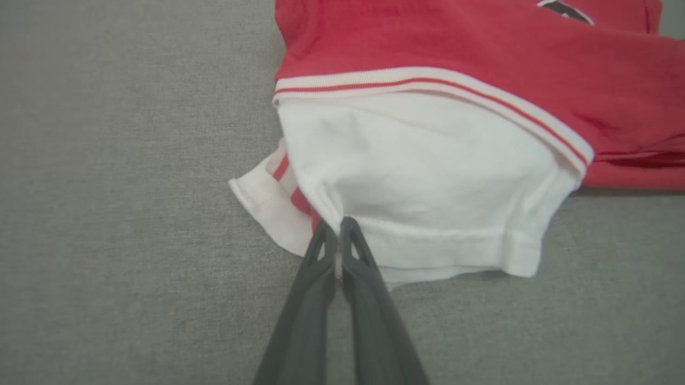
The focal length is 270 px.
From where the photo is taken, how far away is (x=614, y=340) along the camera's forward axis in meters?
0.123

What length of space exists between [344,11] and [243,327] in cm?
16.1

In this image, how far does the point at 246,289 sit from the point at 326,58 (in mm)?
119

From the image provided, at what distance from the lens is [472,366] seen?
113 mm

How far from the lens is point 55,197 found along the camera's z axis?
124mm

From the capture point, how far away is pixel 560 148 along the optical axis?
0.117m

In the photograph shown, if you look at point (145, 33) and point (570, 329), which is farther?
point (145, 33)

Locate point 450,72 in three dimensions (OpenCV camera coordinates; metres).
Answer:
(0.050, -0.056, 0.125)

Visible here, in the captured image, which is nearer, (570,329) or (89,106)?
(570,329)

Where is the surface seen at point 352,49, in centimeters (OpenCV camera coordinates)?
(0.5, -7.2, 13.7)

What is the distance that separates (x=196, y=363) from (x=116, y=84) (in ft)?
0.545

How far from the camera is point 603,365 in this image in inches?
4.66

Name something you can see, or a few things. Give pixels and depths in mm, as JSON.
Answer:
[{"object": "white sleeve", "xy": [429, 178], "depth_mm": 100}]

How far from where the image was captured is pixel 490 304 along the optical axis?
124 millimetres

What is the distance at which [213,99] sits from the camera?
0.158 m

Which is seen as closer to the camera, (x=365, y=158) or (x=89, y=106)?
(x=365, y=158)

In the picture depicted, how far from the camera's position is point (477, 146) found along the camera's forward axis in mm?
108

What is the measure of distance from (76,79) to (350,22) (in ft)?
0.563
